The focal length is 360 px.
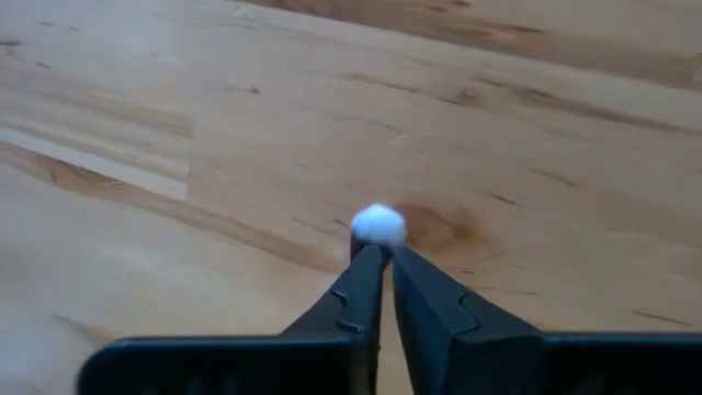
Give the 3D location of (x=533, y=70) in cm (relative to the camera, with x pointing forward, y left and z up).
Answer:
(11.2, -5.6, 4.0)

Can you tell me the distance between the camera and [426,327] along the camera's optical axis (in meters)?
0.073

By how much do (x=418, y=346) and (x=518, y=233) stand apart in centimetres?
6.9

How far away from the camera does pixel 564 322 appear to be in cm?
13.2

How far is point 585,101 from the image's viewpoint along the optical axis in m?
0.110

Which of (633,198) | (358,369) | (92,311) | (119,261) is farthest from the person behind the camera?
(92,311)

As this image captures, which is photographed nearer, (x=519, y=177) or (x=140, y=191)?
(x=519, y=177)

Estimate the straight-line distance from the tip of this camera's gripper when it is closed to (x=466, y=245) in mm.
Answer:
40

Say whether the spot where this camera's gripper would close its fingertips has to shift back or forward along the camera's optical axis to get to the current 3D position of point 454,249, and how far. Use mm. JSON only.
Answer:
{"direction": "forward", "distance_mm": 27}

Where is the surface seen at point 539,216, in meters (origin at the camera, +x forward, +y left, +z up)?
(0.124, -0.064, -0.006)

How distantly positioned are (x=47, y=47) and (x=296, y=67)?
127 millimetres

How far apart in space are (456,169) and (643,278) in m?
0.072

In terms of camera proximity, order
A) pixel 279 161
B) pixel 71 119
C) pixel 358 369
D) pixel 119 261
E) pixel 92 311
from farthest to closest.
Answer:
1. pixel 92 311
2. pixel 119 261
3. pixel 71 119
4. pixel 279 161
5. pixel 358 369

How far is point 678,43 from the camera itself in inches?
3.92

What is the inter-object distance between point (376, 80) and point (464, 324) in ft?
0.299

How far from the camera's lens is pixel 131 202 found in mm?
178

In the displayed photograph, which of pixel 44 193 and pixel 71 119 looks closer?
pixel 71 119

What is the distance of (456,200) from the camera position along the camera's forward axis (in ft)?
0.428

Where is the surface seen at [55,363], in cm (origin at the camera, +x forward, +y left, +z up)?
(24.4, 20.7, -11.3)

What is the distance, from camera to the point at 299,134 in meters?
0.141

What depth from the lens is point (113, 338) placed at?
0.708ft

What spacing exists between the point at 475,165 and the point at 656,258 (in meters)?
0.066

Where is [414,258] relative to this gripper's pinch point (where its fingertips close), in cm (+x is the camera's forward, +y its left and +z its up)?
(-1.4, -0.5, 0.3)

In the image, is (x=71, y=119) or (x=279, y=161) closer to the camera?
(x=279, y=161)

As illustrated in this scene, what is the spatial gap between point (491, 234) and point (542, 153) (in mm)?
33

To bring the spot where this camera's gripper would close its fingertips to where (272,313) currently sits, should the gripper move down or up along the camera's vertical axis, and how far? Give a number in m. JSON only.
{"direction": "down", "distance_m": 0.036}

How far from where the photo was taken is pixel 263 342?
0.035 meters
